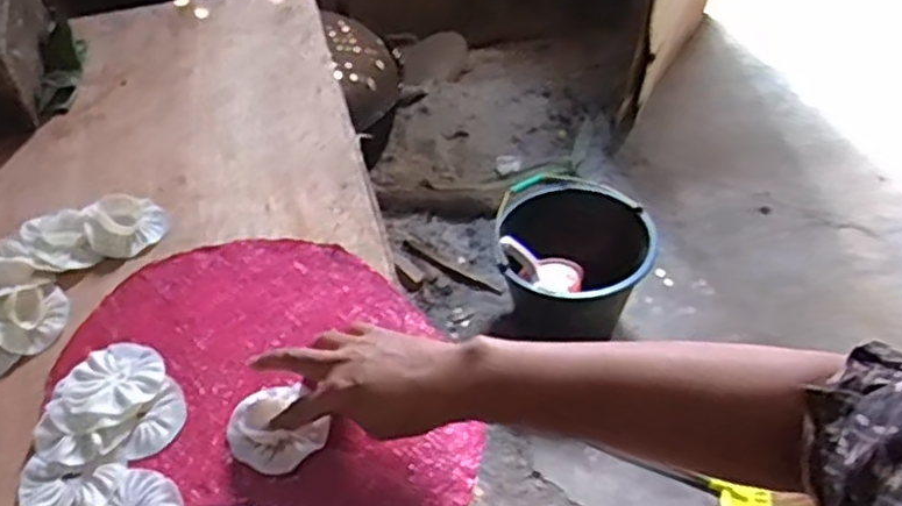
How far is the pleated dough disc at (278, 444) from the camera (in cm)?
60.2
